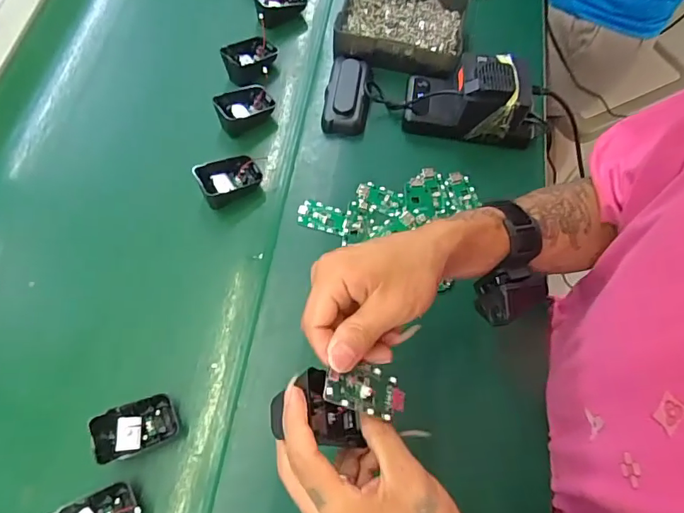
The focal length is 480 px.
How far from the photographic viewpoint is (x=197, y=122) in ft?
2.521

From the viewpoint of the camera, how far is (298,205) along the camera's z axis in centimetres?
53.2

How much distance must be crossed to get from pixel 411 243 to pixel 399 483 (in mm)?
150

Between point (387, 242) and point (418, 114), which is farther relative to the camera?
point (418, 114)

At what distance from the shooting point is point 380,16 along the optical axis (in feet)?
2.095

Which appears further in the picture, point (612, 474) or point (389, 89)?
point (389, 89)

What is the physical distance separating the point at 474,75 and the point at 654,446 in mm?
399

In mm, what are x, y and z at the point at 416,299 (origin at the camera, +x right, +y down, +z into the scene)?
(48, 28, 311)

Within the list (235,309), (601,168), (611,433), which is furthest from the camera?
(235,309)

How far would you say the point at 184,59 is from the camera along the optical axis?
73.6 cm

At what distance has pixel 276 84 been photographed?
0.609 meters

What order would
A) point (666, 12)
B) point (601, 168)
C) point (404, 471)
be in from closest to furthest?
point (404, 471), point (601, 168), point (666, 12)

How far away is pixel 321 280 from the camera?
1.011 feet

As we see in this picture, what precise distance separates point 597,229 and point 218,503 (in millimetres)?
405

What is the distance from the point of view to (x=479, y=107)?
535 millimetres

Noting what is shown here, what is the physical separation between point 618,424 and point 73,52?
0.723 metres

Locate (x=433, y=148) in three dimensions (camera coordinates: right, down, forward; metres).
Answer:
(0.112, -0.132, 0.590)

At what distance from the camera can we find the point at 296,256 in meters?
0.511

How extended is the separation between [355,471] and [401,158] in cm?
37.2

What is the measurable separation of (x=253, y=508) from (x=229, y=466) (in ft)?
0.134

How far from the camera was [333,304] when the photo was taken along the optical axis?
0.303m

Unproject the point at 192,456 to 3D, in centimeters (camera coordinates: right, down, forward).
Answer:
(-13.6, 18.2, 43.8)
